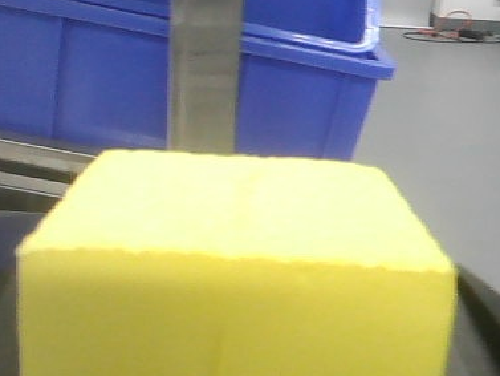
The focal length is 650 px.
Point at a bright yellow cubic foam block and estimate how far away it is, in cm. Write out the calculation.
Position in the image: (232, 315)
Endpoints: (19, 312), (452, 312)
Size in pixels = 452 − 19 = 433 px
Real size ≈ 5.0 cm
Distance from the camera = focal length × real size / size in pixels = 650 × 5.0 / 433 = 7.5 cm
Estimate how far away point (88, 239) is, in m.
0.074
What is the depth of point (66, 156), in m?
0.662
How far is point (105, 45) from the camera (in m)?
0.647
